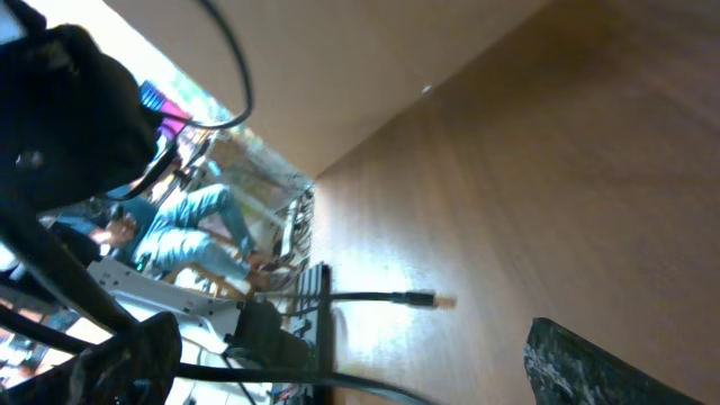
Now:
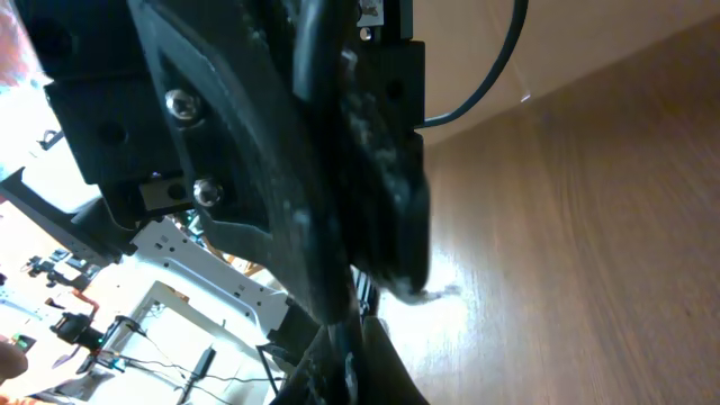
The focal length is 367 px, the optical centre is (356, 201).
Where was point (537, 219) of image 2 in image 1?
[449, 189]
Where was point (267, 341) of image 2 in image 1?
[225, 345]
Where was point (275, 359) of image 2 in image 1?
[239, 361]
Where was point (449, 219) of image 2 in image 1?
[380, 210]
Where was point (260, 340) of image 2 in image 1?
[220, 346]
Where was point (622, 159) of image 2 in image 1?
[505, 124]
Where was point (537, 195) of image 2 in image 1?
[446, 169]
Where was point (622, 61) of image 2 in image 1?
[494, 45]
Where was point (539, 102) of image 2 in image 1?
[438, 91]
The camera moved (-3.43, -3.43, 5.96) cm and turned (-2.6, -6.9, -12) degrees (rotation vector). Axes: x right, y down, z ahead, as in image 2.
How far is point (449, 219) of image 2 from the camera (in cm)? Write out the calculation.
Match in image 1: (380, 210)
Lens distortion: small
Without the rotation = (380, 210) rotated by (2.6, 6.9, 12) degrees = (424, 203)
Shift in x = 424 - 449 = -25 px
Pixels from centre = 424 - 356 = 68 px
Depth = (focal length · move right - pixels from centre · move ahead) / shift = (367 · (-3.43) - 68 · 5.96) / (-25) = (-1258.81 - 405.28) / (-25) = -1664.09 / (-25) = 66.6 cm
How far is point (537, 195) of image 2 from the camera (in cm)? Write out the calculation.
Match in image 1: (446, 169)
Lens distortion: small
Without the rotation = (446, 169) rotated by (2.6, 6.9, 12) degrees = (501, 176)
Shift in x = 501 - 537 = -36 px
Pixels from centre = 501 - 356 = 145 px
Depth = (focal length · move right - pixels from centre · move ahead) / shift = (367 · (-3.43) - 145 · 5.96) / (-36) = (-1258.81 - 864.2) / (-36) = -2123.01 / (-36) = 59.0 cm
